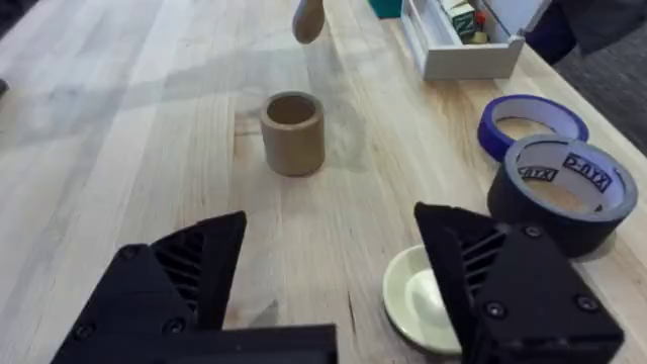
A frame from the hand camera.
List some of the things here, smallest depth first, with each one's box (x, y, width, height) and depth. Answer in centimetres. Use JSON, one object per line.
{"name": "white saucer", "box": [382, 245, 79, 110], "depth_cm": 26.0}
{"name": "black tape roll", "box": [487, 135, 151, 123], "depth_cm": 28.9}
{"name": "brown cardboard cup", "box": [261, 92, 64, 85], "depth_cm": 36.0}
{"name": "blue tape roll", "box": [477, 95, 112, 67], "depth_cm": 38.8}
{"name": "white box", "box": [401, 0, 150, 80], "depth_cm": 43.7}

